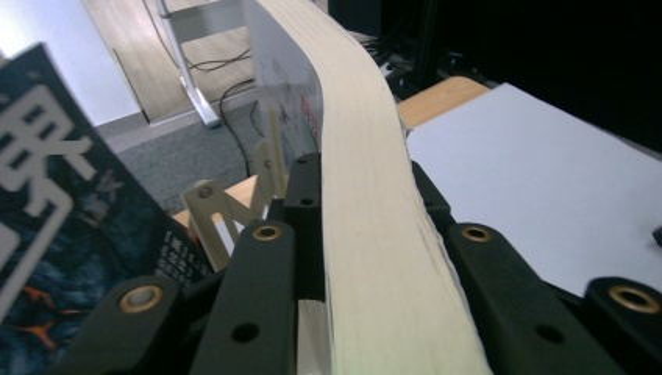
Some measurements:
Prompt: Which is the more faraway one, the point at (x=242, y=61) or the thick book at (x=367, y=235)?
Response: That would be the point at (x=242, y=61).

Prompt: Give me the difference in range between the point at (x=609, y=169) and the point at (x=540, y=228), the first being farther. [millimeters] A rough figure will do.
Response: 58 millimeters.

Prompt: The point at (x=450, y=185) is how far from the camera? [millimeters] A rough figure will do.
Response: 412 millimeters or so.

Prompt: The point at (x=553, y=136) is less than 600 millimeters from camera, true? Reply YES or NO.
Response: YES

